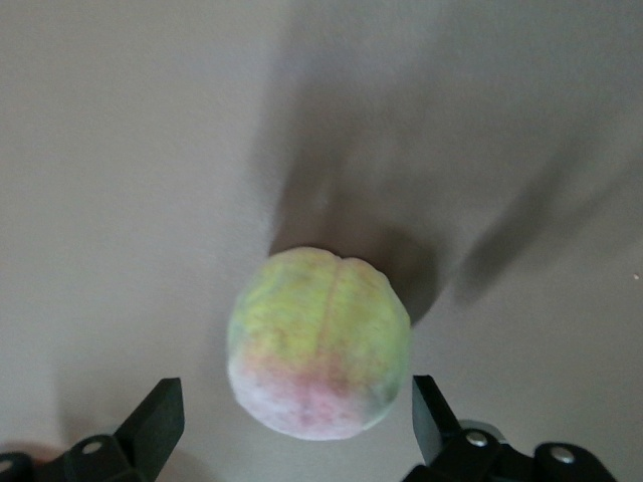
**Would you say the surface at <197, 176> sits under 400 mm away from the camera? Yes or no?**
yes

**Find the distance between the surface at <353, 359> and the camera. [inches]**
5.2 in

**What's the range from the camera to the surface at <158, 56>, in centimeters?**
15.5 cm

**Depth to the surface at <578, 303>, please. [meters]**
0.163 m

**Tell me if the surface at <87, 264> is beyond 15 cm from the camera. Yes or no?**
yes

